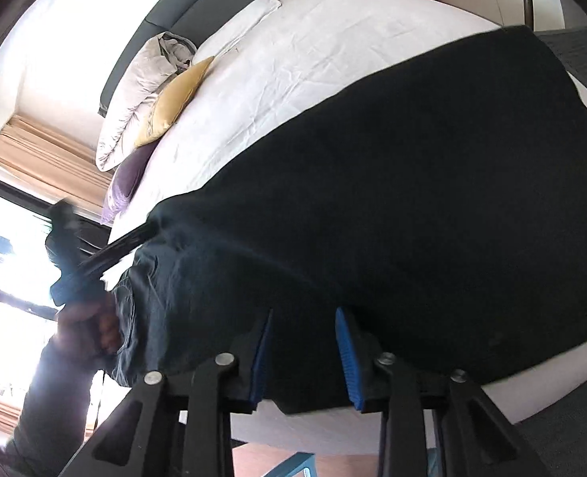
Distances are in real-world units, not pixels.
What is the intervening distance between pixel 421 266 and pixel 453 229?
2.2cm

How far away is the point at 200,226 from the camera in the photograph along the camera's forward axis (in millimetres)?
193

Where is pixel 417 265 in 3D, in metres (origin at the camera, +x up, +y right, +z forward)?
(-0.011, 0.054, 0.097)

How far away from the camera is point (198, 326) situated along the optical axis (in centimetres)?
17.3

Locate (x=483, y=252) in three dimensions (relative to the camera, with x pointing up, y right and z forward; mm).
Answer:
(-4, 77, 78)

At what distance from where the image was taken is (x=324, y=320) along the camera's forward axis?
0.388 feet

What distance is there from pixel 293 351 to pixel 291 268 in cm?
4.5

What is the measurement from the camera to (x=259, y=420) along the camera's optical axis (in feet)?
0.387

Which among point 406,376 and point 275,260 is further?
point 275,260

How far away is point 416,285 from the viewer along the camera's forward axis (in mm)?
95

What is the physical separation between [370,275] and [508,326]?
6.7cm

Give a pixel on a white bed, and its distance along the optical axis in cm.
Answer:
(304, 54), 26.2 cm

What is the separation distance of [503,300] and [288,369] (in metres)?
0.110

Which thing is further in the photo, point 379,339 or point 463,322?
point 379,339

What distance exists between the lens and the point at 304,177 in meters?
0.147

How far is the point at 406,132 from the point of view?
0.114 meters

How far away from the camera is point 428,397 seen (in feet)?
0.185

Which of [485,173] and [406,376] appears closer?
[406,376]
